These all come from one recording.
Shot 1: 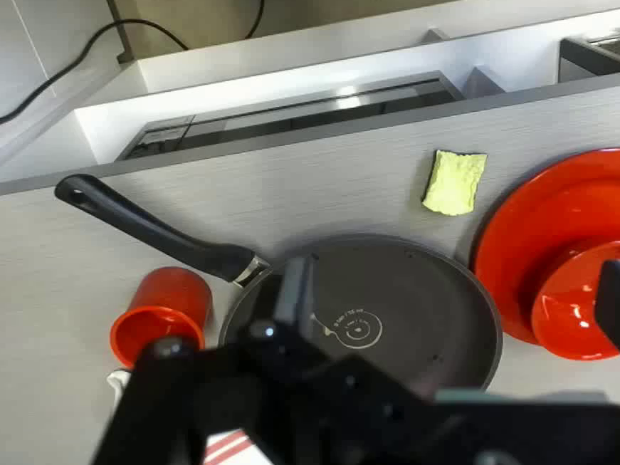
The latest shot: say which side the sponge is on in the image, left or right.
right

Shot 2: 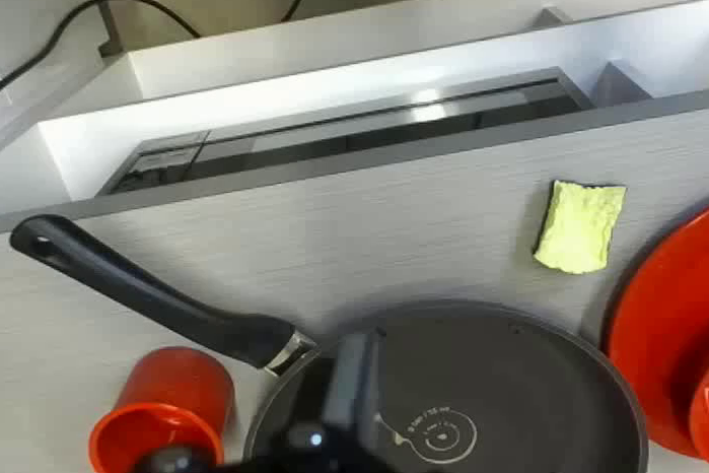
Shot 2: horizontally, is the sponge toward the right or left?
right

